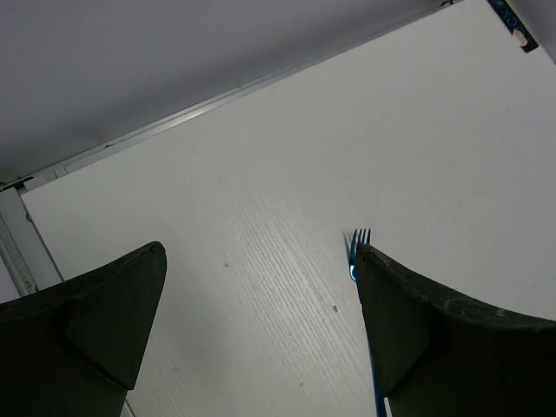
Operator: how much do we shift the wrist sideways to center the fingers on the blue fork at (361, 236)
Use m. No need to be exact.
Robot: right 0.10
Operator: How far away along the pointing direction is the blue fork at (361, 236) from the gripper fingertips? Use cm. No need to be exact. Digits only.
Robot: 14
